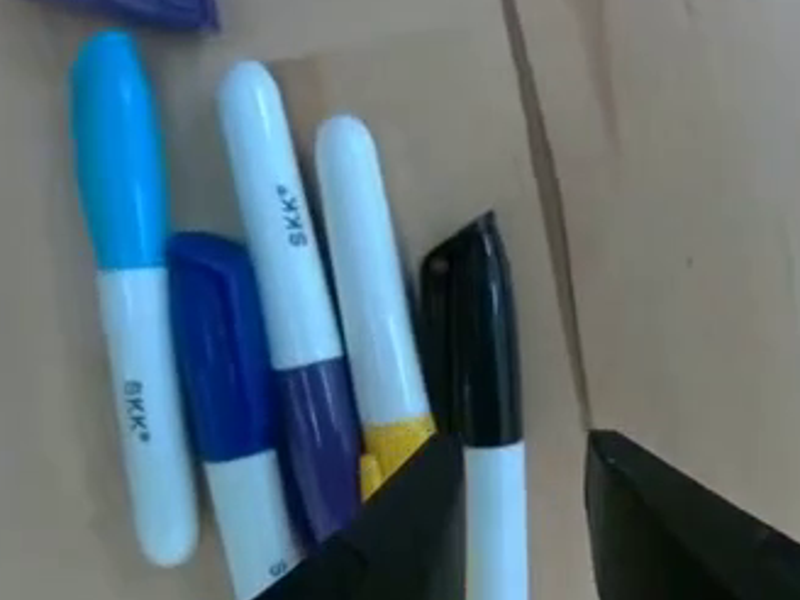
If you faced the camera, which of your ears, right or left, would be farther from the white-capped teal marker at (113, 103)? Left.
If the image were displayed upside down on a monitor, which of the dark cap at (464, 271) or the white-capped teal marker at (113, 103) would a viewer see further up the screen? The dark cap.
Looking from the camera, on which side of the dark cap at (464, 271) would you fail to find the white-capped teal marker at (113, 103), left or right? Right.
